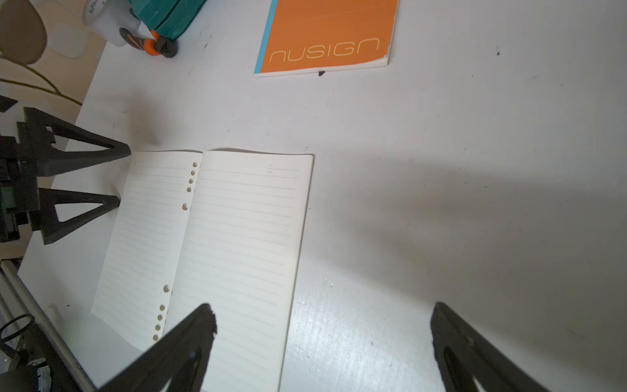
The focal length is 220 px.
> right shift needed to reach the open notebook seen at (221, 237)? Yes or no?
no
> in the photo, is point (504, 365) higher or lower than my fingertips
lower
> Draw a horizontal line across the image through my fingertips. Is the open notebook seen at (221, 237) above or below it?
above
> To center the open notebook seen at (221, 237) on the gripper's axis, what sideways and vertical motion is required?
99 millimetres left and 52 millimetres down
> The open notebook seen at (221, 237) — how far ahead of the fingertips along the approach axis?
122 millimetres
